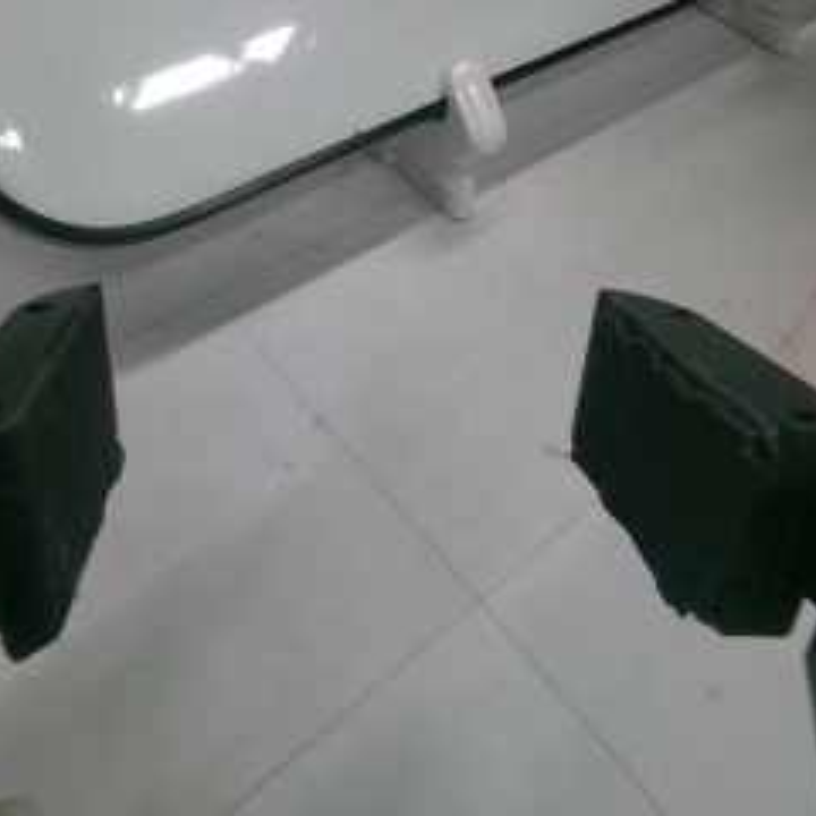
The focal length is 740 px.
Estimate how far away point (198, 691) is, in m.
0.129
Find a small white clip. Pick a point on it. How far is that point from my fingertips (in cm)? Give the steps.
Where the fingertips would meet: pixel (335, 376), depth ≈ 10.8 cm
Small white clip: pixel (440, 147), depth ≈ 18.8 cm
Ahead = object depth - fingertip depth = 18.8 - 10.8 = 8.0 cm
Right of the fingertips ≈ 3.0 cm
Down from the fingertips ≈ -6.2 cm
Straight-line distance = √(ahead² + right² + down²) = √(8.0² + 3.0² + (-6.2)²) = 10.6 cm
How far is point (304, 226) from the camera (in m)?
0.194
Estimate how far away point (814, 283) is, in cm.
20.7
